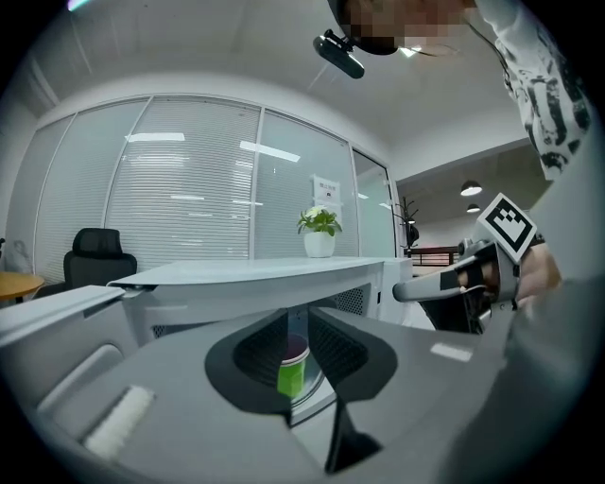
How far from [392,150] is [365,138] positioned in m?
0.727

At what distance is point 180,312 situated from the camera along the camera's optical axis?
8.3 centimetres

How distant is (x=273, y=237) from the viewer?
1043mm

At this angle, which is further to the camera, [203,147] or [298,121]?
[298,121]

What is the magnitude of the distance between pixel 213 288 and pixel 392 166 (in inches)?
115.90

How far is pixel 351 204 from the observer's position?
1485 millimetres

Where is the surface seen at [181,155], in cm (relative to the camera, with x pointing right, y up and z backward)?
(-83.0, 59.7, -74.6)

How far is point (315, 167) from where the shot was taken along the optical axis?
128.7 cm

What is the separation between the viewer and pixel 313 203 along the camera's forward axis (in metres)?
1.241

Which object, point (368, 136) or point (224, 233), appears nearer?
point (224, 233)

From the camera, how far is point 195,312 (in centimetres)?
8.9

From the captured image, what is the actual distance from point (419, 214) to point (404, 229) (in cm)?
79.9

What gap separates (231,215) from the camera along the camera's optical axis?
90.5 cm

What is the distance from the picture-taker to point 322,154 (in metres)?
1.354

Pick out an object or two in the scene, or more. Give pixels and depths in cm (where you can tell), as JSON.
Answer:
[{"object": "cup", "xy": [291, 371], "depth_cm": 14.6}, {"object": "turntable", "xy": [317, 390]}]

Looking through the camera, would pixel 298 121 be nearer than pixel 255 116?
No

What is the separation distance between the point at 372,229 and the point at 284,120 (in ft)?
5.308

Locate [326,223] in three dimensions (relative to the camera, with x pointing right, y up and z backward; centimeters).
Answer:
(6.9, 4.2, -36.2)
